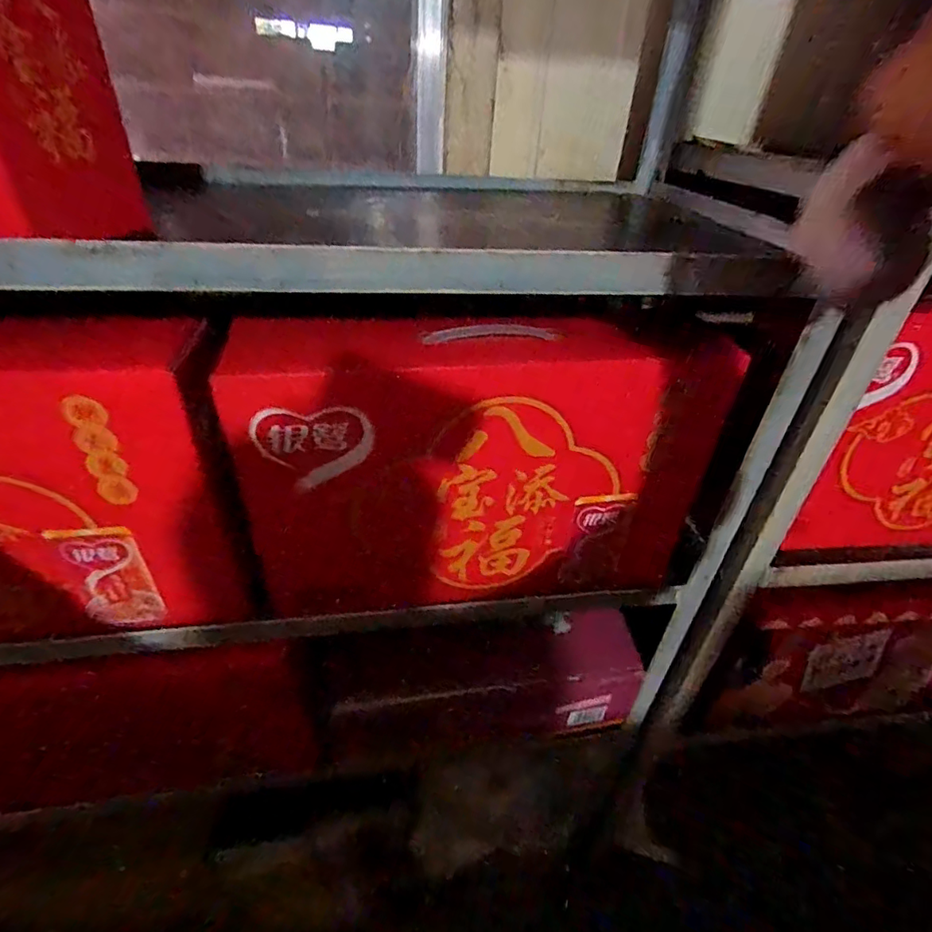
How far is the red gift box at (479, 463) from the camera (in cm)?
45.9
